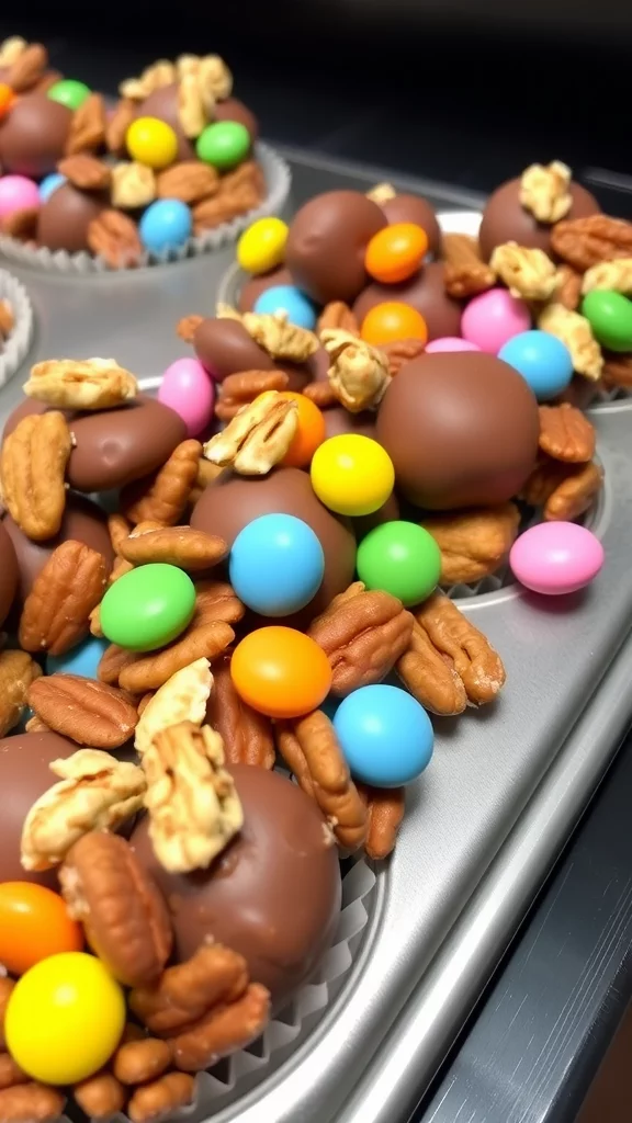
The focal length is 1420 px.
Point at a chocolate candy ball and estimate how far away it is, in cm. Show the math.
Position in the image: (260, 886)
Opposite edges: (262, 769), (275, 1008)
Span in the image = sqrt((275 - 262)^2 + (1008 - 769)^2) = 239 px
Physical span ≈ 3.4 cm
Depth = focal length * physical span / span in the image = 1420 * 3.4 / 239 = 20.2 cm
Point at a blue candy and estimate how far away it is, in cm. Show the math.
Position in the image: (384, 736)
Opposite edges: (357, 690), (412, 780)
Span in the image = sqrt((412 - 357)^2 + (780 - 690)^2) = 105 px
Physical span ≈ 1.7 cm
Depth = focal length * physical span / span in the image = 1420 * 1.7 / 105 = 23.0 cm
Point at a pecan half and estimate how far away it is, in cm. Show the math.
Position in the image: (117, 907)
Opposite edges: (83, 836), (153, 982)
Span in the image = sqrt((153 - 83)^2 + (982 - 836)^2) = 162 px
Physical span ≈ 2.2 cm
Depth = focal length * physical span / span in the image = 1420 * 2.2 / 162 = 19.3 cm
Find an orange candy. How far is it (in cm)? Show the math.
Position in the image: (280, 671)
Opposite edges: (233, 653), (328, 691)
Span in the image = sqrt((328 - 233)^2 + (691 - 653)^2) = 102 px
Physical span ≈ 1.6 cm
Depth = focal length * physical span / span in the image = 1420 * 1.6 / 102 = 22.3 cm
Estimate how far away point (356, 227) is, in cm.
30.4
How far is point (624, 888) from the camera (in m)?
0.239
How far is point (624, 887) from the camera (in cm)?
24.0
